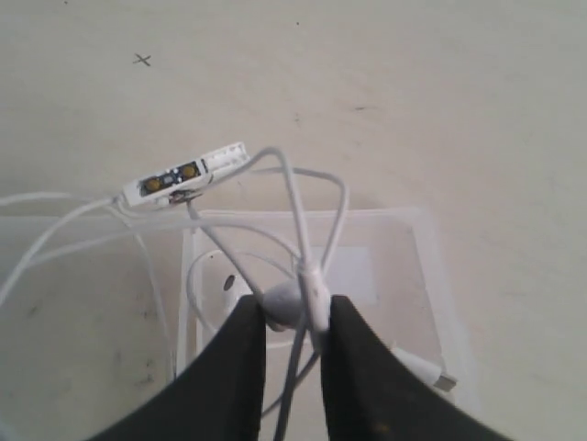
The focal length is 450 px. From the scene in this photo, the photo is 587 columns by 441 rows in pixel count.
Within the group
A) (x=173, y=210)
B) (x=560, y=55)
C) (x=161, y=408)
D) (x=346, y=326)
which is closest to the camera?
(x=161, y=408)

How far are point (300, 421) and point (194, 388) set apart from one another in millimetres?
38

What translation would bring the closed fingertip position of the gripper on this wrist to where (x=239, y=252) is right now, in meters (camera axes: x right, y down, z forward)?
(-0.020, -0.012, 0.057)

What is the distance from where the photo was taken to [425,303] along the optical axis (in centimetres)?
17.8

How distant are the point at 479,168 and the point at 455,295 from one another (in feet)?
0.214

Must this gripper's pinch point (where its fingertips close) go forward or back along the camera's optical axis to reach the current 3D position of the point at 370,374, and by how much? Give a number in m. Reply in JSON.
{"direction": "back", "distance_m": 0.046}

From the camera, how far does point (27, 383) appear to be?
148 mm

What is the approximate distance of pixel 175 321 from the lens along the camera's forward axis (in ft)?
0.531

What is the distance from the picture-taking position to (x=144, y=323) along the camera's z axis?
161mm

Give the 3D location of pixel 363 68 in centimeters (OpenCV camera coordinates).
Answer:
(3.7, -6.9, 23.4)

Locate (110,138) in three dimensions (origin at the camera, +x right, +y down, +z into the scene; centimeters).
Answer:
(-7.9, -2.8, 19.6)

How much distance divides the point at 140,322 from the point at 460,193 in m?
0.144

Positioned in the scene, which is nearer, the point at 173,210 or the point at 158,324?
the point at 158,324

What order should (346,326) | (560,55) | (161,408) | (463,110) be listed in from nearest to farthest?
(161,408) → (346,326) → (463,110) → (560,55)

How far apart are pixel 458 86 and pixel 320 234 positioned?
0.115 meters

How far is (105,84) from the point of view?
0.689 ft

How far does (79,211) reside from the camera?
0.176m

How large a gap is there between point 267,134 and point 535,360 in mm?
142

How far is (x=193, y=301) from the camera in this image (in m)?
0.166

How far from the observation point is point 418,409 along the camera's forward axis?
0.067 m

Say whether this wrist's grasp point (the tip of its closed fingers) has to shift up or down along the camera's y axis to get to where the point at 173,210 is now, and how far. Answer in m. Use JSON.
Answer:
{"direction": "up", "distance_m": 0.029}

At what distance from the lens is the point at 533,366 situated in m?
0.172

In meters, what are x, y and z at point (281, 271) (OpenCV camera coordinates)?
(-0.004, 0.027, 0.175)

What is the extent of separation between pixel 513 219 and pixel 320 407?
16.4cm

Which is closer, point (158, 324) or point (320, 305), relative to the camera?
point (320, 305)

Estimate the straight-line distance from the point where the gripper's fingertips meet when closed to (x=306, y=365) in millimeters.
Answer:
33

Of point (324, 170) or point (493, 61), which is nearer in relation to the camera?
point (324, 170)
